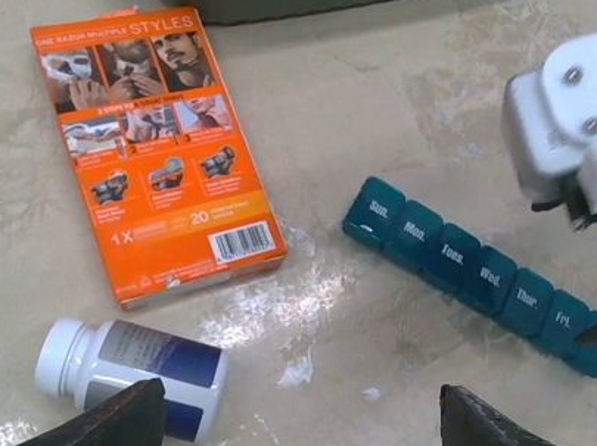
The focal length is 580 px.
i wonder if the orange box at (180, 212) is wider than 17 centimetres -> No
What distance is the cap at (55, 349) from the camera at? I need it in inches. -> 10.6 inches
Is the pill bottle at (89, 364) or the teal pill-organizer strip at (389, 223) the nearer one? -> The pill bottle
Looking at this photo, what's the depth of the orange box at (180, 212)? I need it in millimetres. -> 324 millimetres
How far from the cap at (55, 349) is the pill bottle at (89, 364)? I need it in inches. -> 0.7 inches
